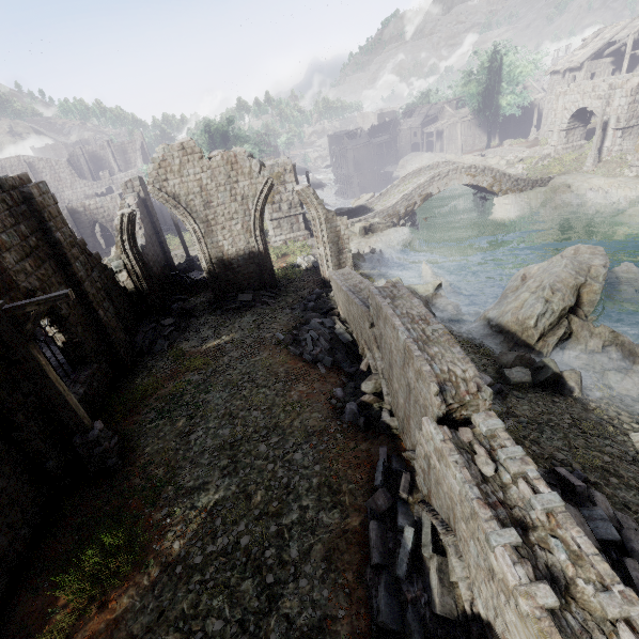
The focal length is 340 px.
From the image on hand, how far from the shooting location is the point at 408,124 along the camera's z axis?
69990mm

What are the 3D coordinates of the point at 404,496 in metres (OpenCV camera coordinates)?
(1.53, 3.19, 6.17)

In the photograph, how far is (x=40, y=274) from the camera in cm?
998

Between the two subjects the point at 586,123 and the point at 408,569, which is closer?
the point at 408,569

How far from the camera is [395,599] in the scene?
4.95 metres

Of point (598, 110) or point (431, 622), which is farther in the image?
point (598, 110)

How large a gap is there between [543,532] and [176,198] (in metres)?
16.5

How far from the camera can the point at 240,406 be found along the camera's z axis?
9.99 metres

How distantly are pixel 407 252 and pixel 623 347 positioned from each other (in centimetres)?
1706

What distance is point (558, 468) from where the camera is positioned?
261 inches

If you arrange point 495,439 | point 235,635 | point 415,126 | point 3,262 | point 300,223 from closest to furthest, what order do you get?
1. point 495,439
2. point 235,635
3. point 3,262
4. point 300,223
5. point 415,126

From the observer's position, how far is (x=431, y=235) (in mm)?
30616

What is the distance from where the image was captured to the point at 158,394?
37.5ft

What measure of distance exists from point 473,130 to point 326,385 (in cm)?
6309

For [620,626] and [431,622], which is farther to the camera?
[431,622]

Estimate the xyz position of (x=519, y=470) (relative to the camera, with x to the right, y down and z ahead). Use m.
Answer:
(2.32, 1.75, 4.00)

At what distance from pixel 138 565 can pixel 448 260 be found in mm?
24622

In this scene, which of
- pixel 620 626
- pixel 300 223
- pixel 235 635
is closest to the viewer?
pixel 620 626

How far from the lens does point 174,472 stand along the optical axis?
818cm

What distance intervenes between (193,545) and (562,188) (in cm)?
3641

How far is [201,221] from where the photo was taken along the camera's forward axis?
15939 millimetres

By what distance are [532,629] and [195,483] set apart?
6.90 metres

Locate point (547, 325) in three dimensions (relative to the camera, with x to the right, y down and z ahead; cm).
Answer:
(792, 21, 1206)
